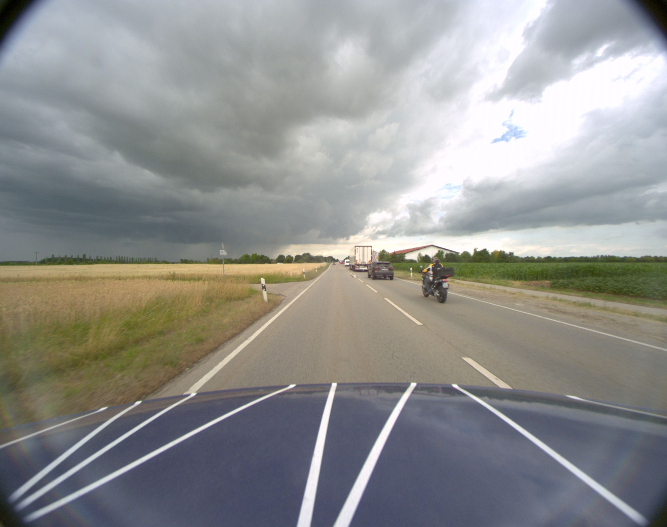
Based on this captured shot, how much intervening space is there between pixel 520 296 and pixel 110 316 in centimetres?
1628

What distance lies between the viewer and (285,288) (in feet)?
50.3

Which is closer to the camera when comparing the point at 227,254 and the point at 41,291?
the point at 41,291

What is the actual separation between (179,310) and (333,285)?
34.7 feet

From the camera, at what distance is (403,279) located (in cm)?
2131

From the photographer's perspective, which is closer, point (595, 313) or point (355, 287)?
point (595, 313)

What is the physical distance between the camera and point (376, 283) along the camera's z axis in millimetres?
17989

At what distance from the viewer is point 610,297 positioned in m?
11.4

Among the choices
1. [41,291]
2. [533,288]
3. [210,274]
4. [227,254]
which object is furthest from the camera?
[210,274]

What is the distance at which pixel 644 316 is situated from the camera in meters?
7.84

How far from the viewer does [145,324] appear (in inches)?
228

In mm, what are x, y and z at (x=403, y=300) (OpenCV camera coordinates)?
(2888, 1446, 9863)

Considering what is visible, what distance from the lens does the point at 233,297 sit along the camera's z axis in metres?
9.57

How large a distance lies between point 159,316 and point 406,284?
573 inches

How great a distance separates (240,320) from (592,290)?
17.3m

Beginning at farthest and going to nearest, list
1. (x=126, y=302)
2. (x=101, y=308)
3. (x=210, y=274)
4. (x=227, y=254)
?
(x=210, y=274), (x=227, y=254), (x=126, y=302), (x=101, y=308)

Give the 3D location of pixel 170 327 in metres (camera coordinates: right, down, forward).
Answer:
(-4.19, 1.55, 5.96)

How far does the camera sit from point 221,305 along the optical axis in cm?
859

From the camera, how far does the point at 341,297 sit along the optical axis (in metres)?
11.1

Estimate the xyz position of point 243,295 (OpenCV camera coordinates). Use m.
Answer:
(-3.90, 1.23, 9.97)

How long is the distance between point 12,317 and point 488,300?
1502 cm

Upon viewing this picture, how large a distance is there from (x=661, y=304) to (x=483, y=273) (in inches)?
528

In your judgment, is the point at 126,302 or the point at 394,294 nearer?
the point at 126,302
